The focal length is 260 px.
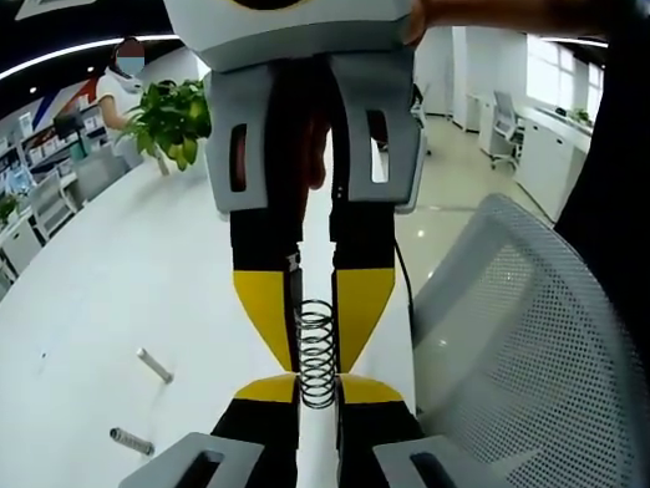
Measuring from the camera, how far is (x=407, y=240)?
168.2cm

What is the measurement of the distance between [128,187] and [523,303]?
1.185m

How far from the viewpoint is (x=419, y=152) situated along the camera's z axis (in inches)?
3.36

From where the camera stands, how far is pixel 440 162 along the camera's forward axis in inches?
107.70

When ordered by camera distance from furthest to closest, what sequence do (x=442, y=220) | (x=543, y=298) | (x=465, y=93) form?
(x=465, y=93), (x=442, y=220), (x=543, y=298)

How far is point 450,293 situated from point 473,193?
2.284 meters

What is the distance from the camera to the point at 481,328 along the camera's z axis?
0.217 metres

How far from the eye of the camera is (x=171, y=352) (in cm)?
26.3

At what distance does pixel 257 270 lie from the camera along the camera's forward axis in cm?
9.4

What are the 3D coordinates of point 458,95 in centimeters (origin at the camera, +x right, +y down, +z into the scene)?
(230.8, -259.5, 360.7)

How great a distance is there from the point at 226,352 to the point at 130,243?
1.338 ft

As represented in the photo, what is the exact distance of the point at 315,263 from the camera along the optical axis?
37.2 centimetres

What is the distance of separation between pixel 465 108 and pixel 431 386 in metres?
4.606

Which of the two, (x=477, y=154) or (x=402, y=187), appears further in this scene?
(x=477, y=154)

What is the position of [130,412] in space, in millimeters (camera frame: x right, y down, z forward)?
(-223, 190, 191)

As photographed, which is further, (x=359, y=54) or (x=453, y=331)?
(x=453, y=331)

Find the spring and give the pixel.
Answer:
(318, 356)

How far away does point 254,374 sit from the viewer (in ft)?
0.795
